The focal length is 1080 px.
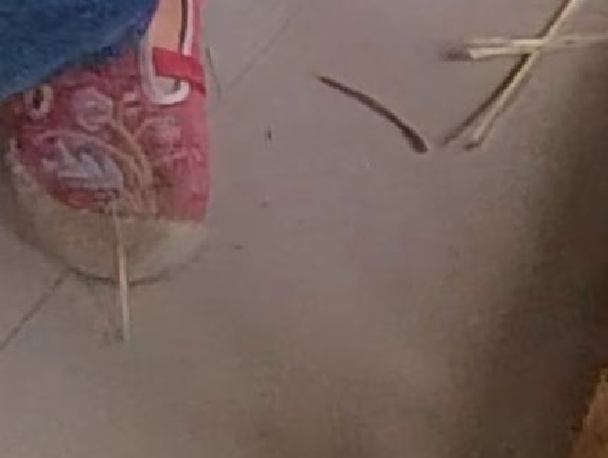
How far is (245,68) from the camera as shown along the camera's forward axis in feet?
2.00

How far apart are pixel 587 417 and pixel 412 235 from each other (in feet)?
0.46

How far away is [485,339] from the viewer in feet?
1.57

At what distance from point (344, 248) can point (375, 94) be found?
106mm

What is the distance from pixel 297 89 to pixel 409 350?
18.0 centimetres

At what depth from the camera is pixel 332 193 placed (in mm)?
548

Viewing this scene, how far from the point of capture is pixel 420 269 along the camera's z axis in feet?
1.69

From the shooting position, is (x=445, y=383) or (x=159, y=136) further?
(x=159, y=136)

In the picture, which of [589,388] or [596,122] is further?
[596,122]

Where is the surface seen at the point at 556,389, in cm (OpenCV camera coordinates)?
(10.5, 6.7, 45.0)

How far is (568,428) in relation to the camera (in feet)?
1.43

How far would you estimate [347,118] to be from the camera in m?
0.58

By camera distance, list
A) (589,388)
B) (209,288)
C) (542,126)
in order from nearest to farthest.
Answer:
(589,388) → (209,288) → (542,126)

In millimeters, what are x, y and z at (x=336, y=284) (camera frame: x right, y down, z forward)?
(15, 26, 513)

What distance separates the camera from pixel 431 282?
0.51 metres

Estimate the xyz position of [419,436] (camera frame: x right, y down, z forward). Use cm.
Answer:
(4.8, 8.7, 45.0)

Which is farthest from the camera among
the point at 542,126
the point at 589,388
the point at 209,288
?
the point at 542,126

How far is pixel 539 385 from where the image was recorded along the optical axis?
454 mm

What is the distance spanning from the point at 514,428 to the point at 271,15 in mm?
305

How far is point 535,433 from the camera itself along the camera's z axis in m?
0.44

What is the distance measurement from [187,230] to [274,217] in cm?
5.4

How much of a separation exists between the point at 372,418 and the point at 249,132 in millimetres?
181
